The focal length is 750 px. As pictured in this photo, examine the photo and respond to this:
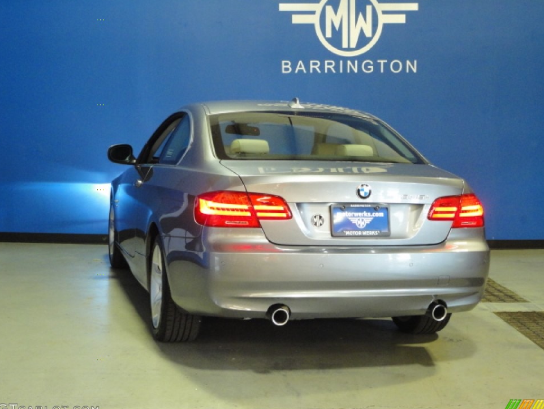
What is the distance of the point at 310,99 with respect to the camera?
8.40 meters

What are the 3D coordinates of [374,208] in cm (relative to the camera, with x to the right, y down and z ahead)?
(48, 2, 349)

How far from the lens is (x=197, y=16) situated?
27.2 ft

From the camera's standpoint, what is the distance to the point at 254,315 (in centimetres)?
344

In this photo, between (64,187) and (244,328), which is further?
(64,187)

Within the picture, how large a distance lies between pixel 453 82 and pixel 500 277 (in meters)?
2.59

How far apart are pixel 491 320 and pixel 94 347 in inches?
101

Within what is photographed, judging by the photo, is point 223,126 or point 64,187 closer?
point 223,126

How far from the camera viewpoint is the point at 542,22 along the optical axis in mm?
8277

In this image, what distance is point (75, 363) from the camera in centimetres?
377

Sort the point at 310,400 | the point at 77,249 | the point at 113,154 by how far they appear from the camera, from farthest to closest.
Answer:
the point at 77,249 > the point at 113,154 > the point at 310,400

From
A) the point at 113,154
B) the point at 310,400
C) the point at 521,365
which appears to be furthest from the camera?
the point at 113,154

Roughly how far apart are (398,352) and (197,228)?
4.57 feet

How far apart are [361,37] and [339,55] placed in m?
0.31

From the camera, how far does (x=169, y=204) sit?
12.8 ft

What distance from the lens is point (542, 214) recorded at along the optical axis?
27.8 feet

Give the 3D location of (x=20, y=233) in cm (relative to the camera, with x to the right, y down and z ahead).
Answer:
(-285, 32, 854)

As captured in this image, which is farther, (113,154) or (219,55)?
(219,55)

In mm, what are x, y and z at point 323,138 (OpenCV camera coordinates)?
(285, -367, 4197)

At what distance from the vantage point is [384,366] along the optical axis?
150 inches

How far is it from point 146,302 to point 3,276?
5.59ft

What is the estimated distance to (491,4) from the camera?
8.26m

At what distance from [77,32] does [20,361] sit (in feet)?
17.4
